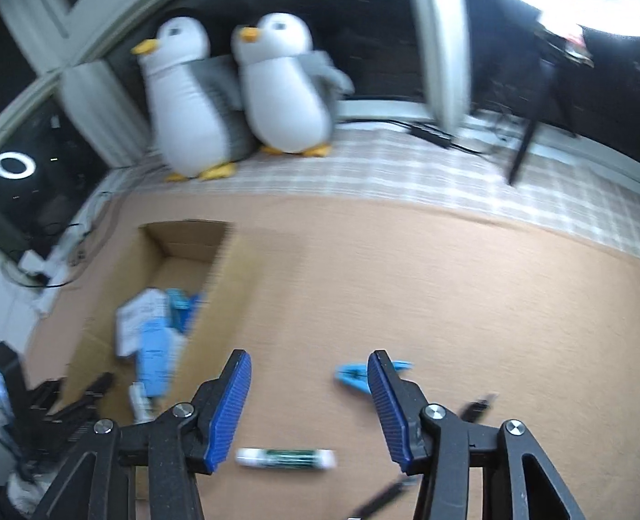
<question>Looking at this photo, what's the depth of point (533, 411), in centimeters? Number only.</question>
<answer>14.7</answer>
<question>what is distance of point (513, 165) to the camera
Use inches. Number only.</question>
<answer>10.1</answer>
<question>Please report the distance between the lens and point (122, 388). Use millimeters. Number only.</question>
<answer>240</answer>
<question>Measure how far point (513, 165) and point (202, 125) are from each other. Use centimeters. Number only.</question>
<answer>41.4</answer>
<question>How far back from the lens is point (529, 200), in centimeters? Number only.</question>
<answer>25.3</answer>
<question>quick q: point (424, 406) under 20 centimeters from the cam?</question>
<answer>Yes</answer>
